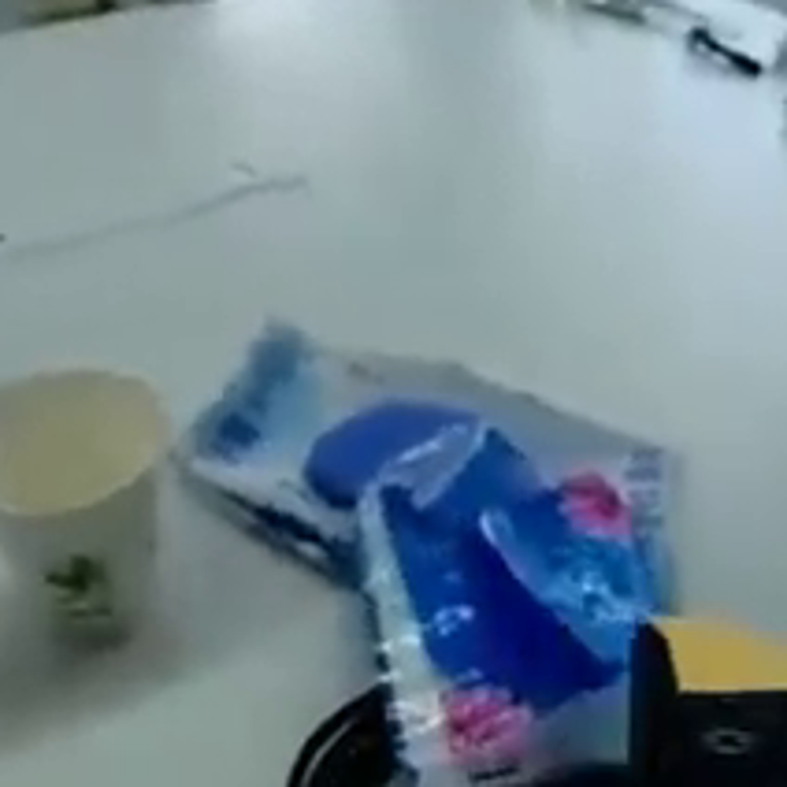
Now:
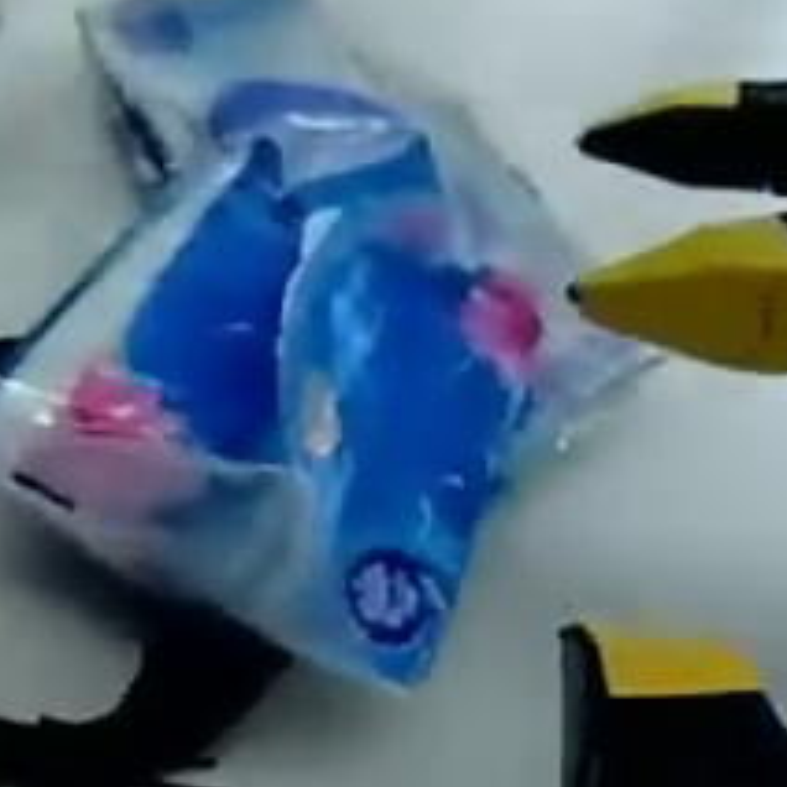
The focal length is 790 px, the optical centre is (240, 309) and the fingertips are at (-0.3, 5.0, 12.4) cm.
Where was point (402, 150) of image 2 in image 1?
[483, 439]
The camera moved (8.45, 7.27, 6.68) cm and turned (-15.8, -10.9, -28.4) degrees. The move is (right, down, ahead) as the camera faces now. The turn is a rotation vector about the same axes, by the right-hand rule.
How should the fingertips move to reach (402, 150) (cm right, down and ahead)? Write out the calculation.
Same point in image 1: (483, 439)
Lens distortion: too large to triangulate
Depth ~ 20.5 cm
Right of the camera = (x - centre x) * depth / focal length = (402 - 240) * 20.5 / 790 = 4.2 cm
Down from the camera = (y - centre y) * depth / focal length = (150 - 309) * 20.5 / 790 = -4.1 cm
Offset = (right, down, depth) - fingertips = (4.2, -4.1, 20.5) - (-0.3, 5.0, 12.4) = (4.5, -9.1, 8.1) cm
Between the fingers? no
